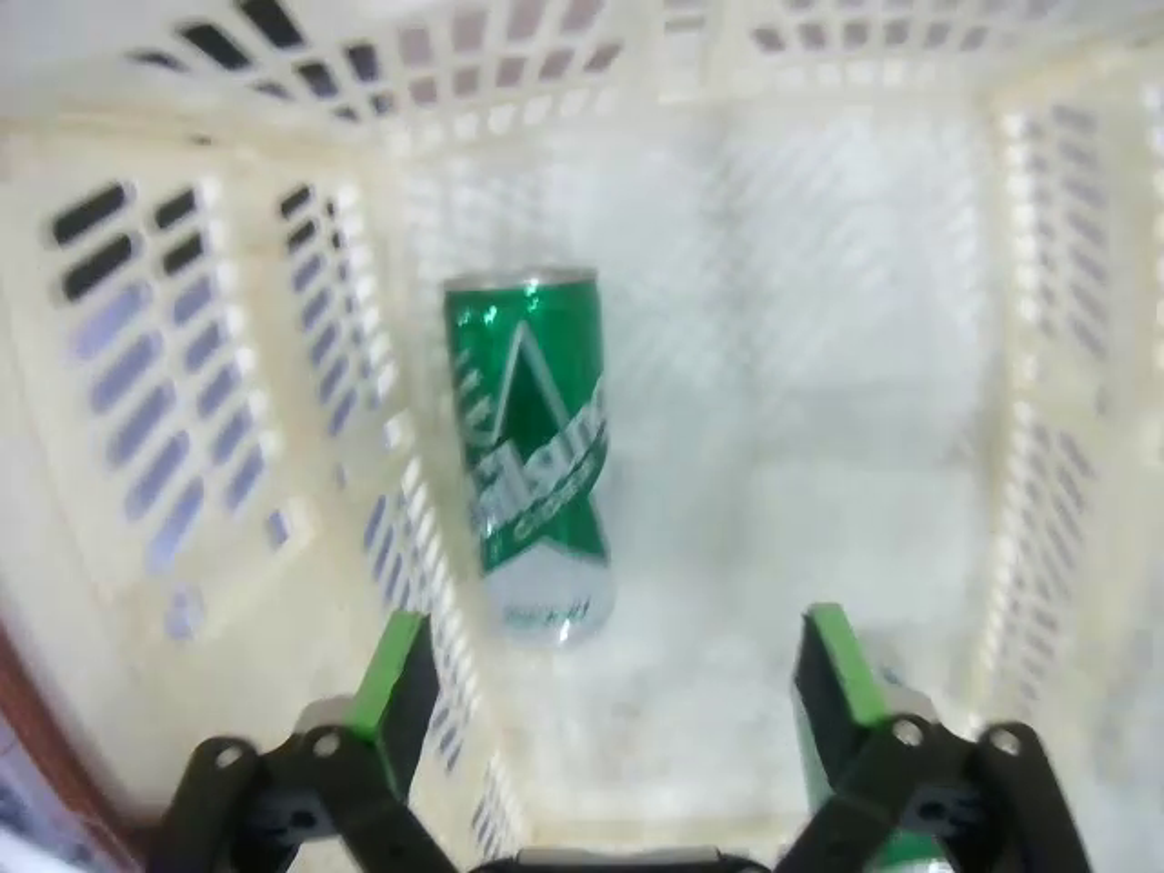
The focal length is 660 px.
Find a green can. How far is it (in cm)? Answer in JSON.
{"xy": [531, 448], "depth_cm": 20.4}
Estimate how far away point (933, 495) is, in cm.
24.3
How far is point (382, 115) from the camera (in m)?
0.165
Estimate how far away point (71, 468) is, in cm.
9.3
